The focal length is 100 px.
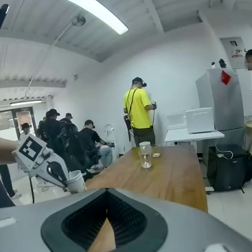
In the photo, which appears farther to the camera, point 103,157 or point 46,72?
point 46,72

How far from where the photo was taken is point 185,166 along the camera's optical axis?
54.8cm

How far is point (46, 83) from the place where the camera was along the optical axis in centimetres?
273.2

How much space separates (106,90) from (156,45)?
155.8cm

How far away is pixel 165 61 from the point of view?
6.325ft

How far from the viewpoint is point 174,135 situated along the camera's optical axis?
1.223 metres

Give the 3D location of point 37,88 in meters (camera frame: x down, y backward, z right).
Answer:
(-1.450, -2.879, -3.148)

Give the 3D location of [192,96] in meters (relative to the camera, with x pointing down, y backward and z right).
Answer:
(-0.560, -1.824, 1.255)

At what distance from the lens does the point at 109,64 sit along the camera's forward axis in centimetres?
247.6

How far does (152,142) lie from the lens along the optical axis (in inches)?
72.64

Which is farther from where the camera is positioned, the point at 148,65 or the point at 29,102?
the point at 29,102

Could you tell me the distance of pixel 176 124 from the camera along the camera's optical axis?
60.13 inches

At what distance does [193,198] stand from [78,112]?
3.478 meters

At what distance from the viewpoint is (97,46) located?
2143 millimetres

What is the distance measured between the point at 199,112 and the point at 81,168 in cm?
171.2

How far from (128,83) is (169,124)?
135.6cm

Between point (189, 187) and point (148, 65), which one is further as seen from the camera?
point (148, 65)
